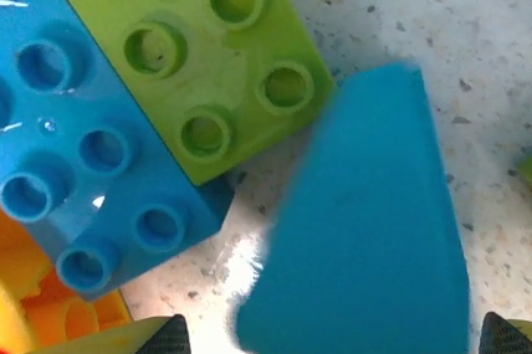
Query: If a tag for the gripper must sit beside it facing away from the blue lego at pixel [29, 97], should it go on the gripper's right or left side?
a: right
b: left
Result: a: right
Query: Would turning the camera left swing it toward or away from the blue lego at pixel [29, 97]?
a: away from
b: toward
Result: b: toward
